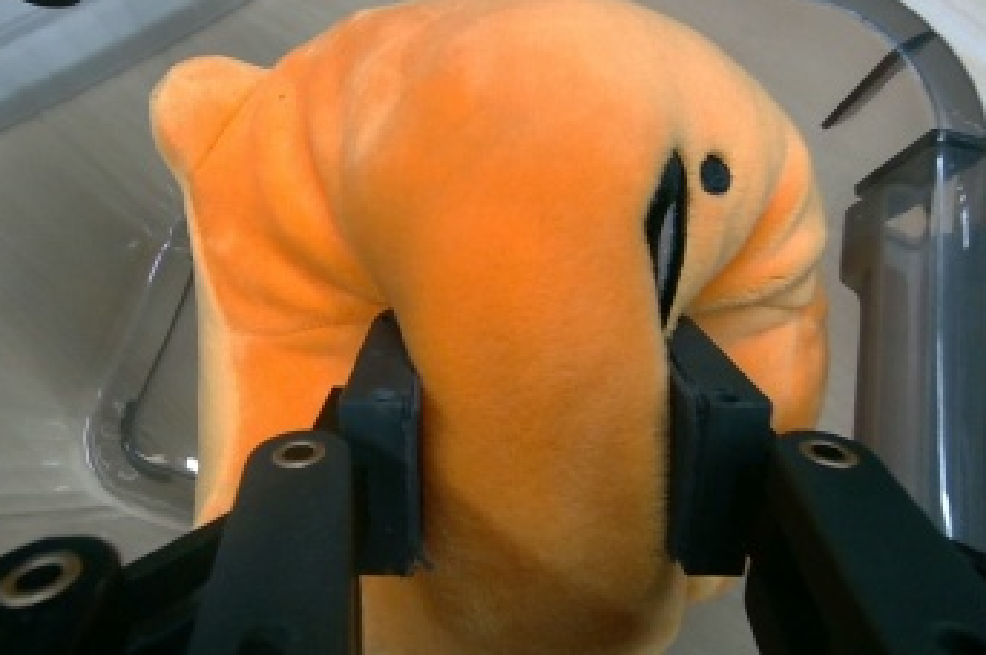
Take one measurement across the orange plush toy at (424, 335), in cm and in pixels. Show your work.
Real size ≈ 11.0 cm
Edge pixels: (201, 361), (821, 290)
Size in pixels = √((821 - 201)² + (361 - 290)²) = 624 px
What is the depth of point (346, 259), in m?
0.093
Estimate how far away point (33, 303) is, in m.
0.241
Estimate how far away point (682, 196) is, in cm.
7.7
